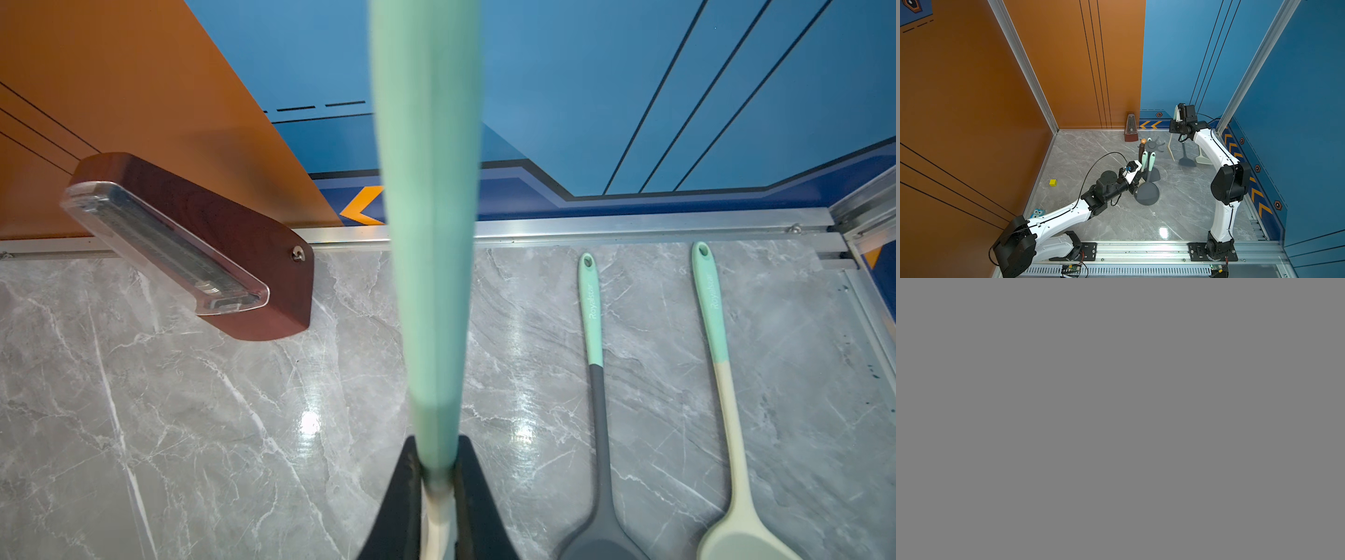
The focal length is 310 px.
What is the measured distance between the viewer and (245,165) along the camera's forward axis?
33.1 centimetres

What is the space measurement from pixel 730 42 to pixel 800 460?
30.4 cm

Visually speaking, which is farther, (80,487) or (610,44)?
(80,487)

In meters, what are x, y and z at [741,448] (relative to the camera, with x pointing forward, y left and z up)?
(0.252, -0.243, -0.132)

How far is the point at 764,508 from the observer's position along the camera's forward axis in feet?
0.809

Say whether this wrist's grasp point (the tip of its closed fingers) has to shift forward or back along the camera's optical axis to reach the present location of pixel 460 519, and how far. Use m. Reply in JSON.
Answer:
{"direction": "back", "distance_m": 0.031}

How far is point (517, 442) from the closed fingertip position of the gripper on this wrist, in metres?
0.224

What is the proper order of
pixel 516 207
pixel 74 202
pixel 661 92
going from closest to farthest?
pixel 74 202 → pixel 661 92 → pixel 516 207

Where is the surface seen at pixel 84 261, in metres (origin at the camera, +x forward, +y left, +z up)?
(0.439, 0.497, 0.014)

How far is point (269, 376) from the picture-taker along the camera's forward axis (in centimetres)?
34.0

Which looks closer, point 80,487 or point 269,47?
point 269,47

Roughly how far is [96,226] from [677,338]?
47.5cm

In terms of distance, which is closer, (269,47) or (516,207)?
(269,47)

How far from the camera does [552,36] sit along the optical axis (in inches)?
8.27

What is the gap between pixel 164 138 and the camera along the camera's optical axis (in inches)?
11.88

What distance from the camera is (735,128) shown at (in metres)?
0.268

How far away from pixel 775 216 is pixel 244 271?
54.8cm

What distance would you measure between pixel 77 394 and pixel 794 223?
821 mm

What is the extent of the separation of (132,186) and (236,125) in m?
0.110

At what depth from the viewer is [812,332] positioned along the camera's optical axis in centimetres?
28.7

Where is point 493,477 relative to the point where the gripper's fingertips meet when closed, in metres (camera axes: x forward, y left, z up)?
(0.183, -0.048, -0.118)

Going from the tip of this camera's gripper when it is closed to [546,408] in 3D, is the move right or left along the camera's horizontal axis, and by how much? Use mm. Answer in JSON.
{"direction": "right", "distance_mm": 101}

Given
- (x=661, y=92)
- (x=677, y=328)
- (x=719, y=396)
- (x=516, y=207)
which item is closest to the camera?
(x=661, y=92)

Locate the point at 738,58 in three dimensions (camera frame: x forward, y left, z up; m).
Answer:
(0.217, -0.208, 0.139)

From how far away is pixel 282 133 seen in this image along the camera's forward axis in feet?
0.957

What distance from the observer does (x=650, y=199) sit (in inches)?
14.03

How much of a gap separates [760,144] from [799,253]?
0.388ft
